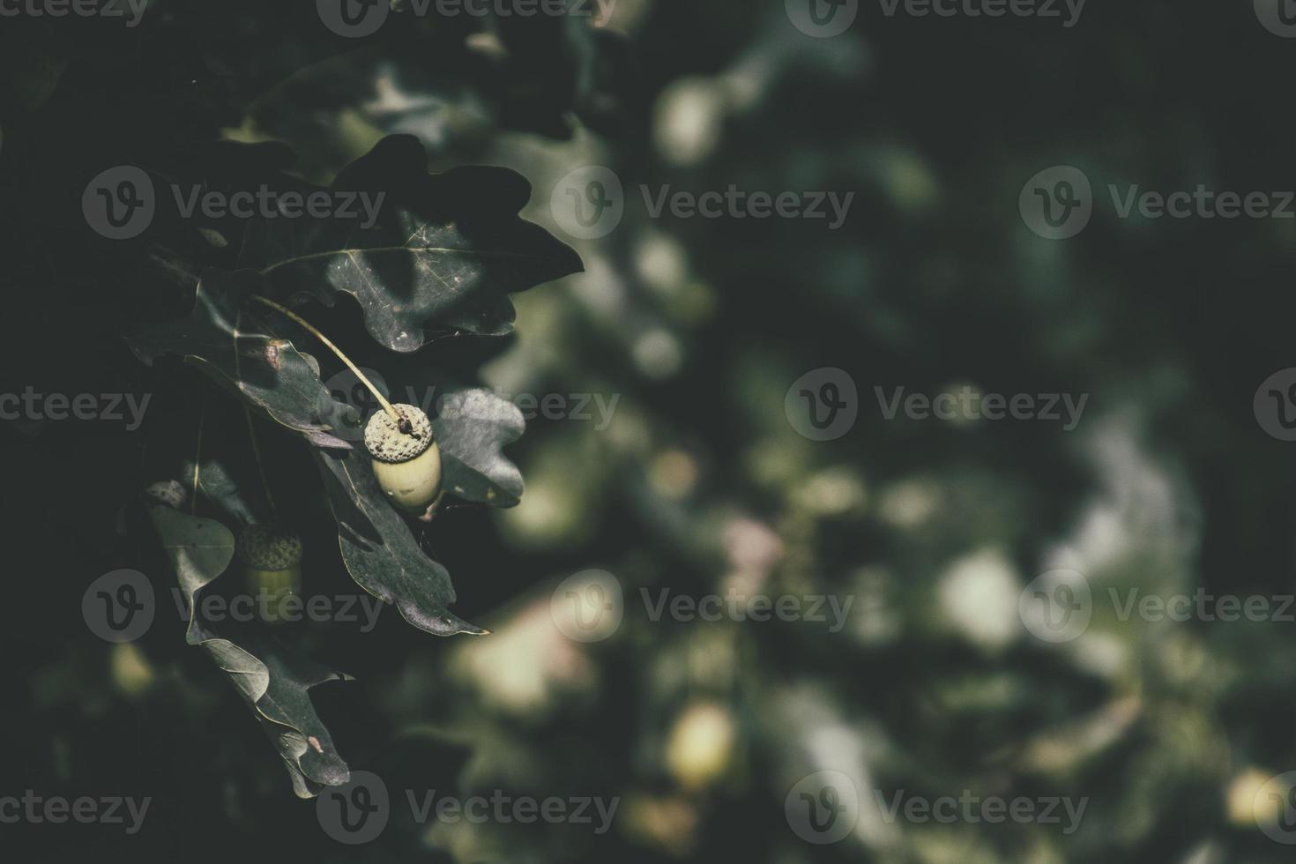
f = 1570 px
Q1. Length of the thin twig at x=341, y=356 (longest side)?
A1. close to 47 millimetres

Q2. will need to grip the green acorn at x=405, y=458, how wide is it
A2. Probably around 16 millimetres.

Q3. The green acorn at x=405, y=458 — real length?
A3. That's around 25 millimetres.

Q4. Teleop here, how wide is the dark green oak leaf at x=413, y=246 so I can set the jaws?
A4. My estimate is 47 millimetres.

